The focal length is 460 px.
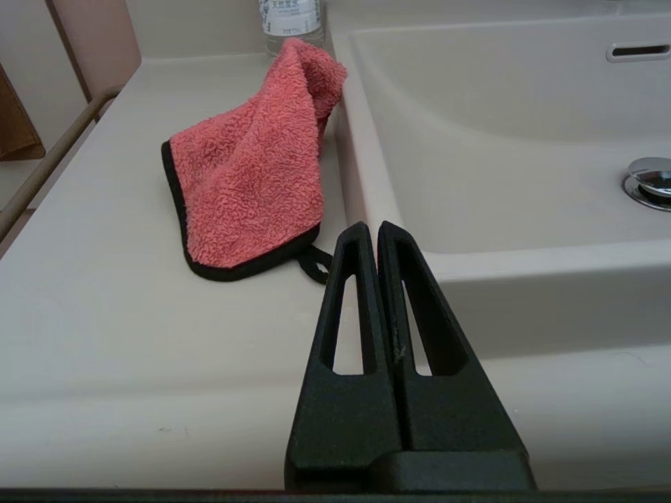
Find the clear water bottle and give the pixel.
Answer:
(291, 22)

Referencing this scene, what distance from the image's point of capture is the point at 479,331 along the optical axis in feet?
0.636

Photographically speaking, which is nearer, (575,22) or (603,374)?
(603,374)

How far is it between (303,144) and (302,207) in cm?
3.6

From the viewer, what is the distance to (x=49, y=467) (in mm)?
181

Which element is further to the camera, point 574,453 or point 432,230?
point 432,230

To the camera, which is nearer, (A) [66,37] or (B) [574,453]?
(B) [574,453]

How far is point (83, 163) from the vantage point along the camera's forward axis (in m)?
0.366

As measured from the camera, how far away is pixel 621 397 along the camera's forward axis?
196 mm

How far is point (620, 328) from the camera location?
199 mm

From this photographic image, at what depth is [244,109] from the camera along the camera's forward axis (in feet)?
0.914

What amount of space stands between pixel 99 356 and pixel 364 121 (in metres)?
0.198

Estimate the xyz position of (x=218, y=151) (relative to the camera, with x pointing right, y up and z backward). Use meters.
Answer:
(-0.074, 0.063, -0.285)

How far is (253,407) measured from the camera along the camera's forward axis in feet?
0.638

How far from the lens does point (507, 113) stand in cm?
47.8

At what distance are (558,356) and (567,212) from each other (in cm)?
22.0

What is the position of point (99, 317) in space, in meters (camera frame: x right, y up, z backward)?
(-0.127, -0.036, -0.242)

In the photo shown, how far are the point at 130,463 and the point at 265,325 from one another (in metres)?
0.085
